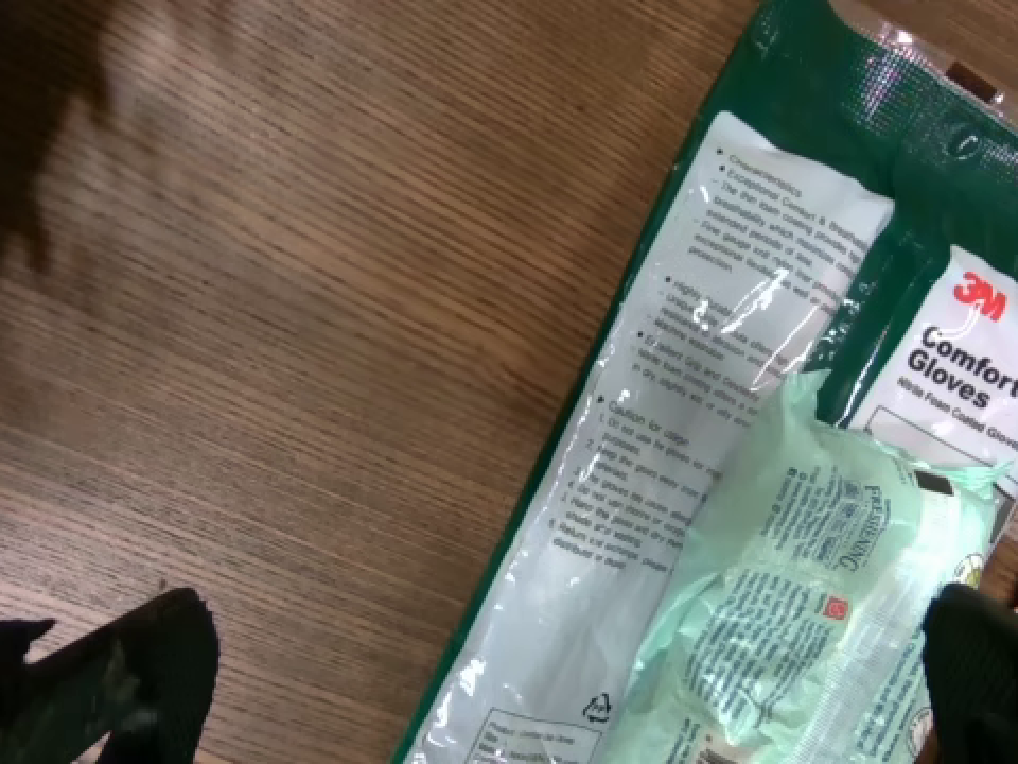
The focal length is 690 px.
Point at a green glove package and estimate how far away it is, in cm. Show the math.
Pixel: (896, 242)
Edge pixels: (586, 364), (985, 554)
Apparent size = √((985 - 586)² + (554 - 364)²) = 442 px
Actual size ≈ 10.8 cm
Depth = focal length · actual size / apparent size = 690 · 10.8 / 442 = 16.9 cm
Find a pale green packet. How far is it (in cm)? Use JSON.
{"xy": [838, 529], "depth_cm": 15.1}
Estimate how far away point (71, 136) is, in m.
0.160
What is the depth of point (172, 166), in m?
0.163
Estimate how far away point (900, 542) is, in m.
0.152
